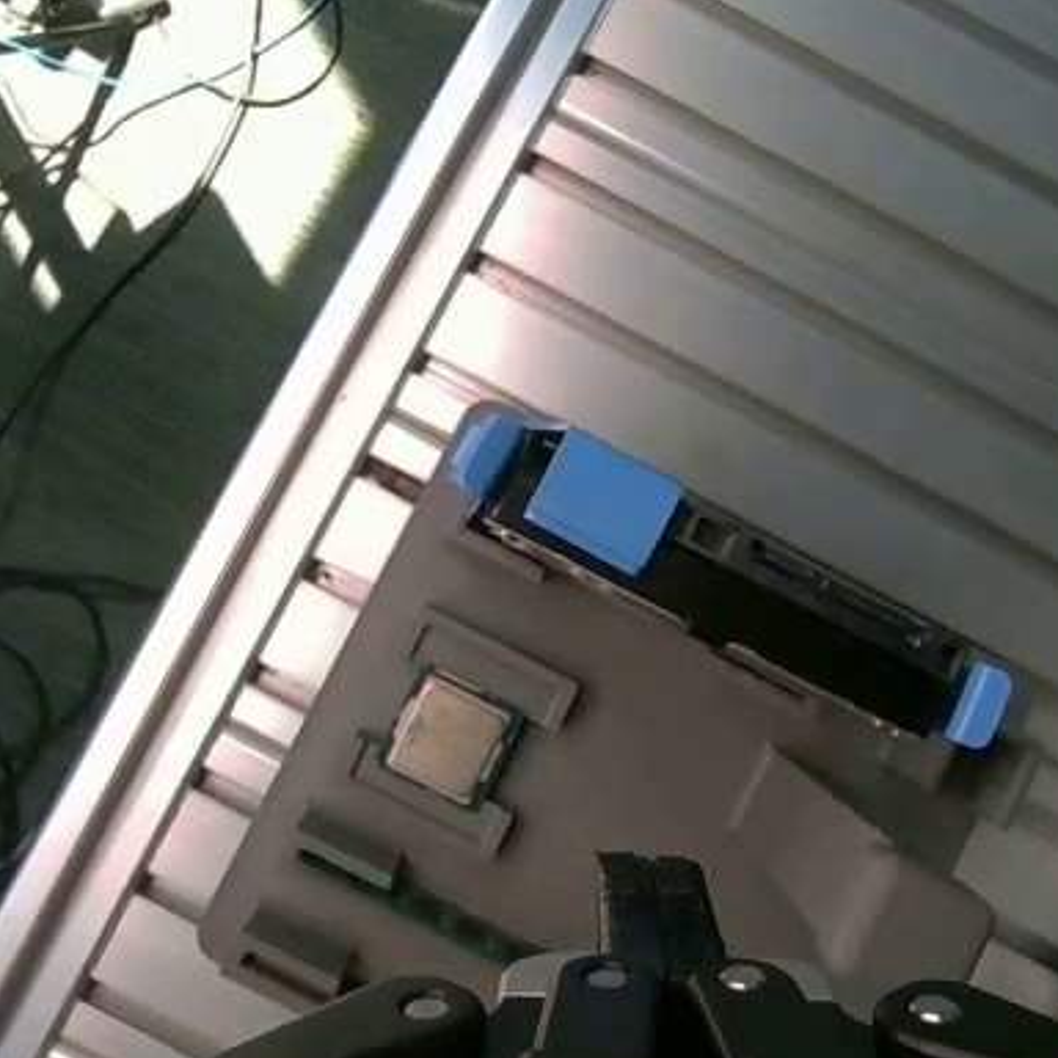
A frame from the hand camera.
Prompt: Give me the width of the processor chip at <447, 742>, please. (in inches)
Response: around 1.4 inches

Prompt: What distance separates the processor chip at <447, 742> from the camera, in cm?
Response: around 35.1 centimetres

